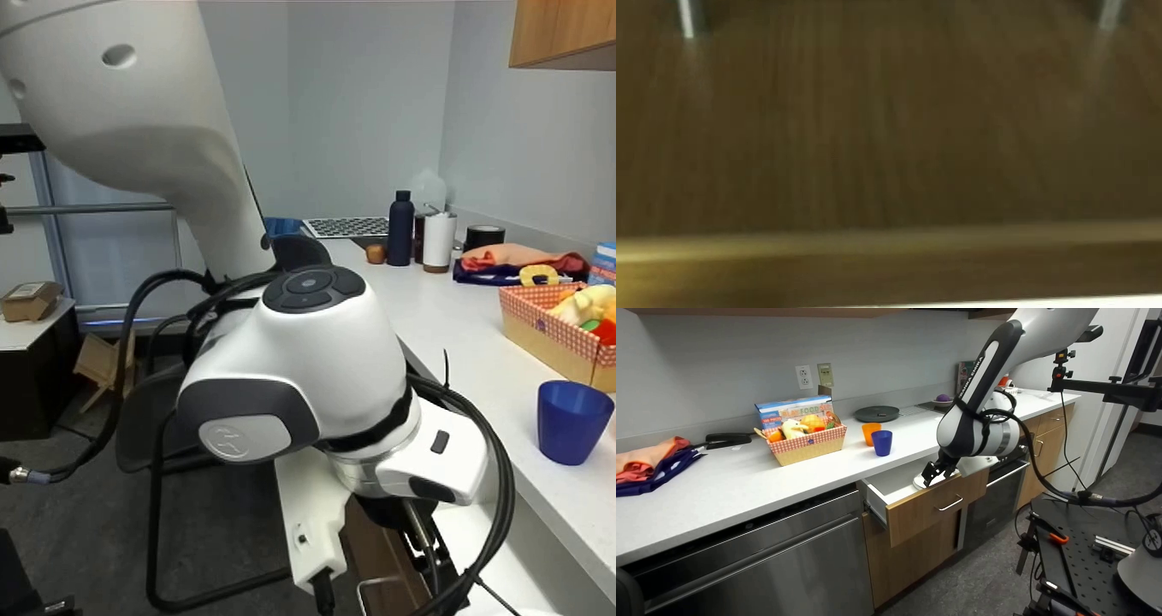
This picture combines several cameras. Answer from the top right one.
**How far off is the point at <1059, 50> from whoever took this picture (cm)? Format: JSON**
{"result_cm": 17.4}

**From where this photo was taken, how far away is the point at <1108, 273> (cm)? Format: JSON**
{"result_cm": 13.4}

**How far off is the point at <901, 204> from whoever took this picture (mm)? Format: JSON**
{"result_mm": 131}

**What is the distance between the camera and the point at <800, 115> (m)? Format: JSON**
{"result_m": 0.151}

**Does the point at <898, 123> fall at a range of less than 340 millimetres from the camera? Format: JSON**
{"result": true}

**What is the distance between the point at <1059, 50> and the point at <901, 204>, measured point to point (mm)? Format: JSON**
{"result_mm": 65}

